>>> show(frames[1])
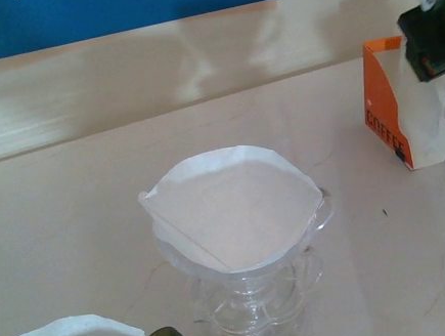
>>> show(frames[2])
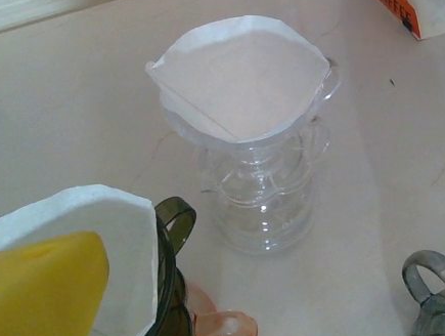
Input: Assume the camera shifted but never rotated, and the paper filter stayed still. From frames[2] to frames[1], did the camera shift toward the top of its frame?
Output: Yes.
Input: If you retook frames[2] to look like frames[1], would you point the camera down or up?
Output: Up.
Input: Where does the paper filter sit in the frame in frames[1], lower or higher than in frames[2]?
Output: Lower.
